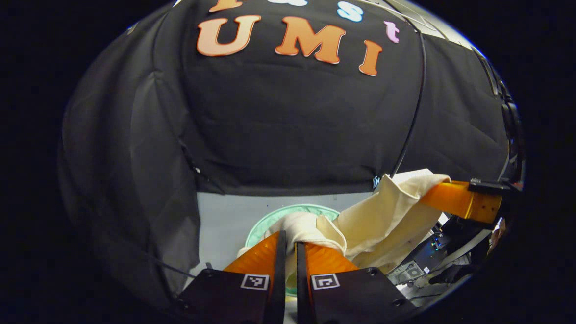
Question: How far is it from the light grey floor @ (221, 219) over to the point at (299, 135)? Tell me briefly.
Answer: Best guess: 78.9 cm.

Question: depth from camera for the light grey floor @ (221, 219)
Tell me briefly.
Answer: Somewhere near 89.9 cm.

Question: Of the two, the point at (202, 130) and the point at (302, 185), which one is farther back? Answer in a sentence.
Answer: The point at (302, 185) is further away.

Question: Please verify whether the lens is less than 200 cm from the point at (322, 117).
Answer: yes

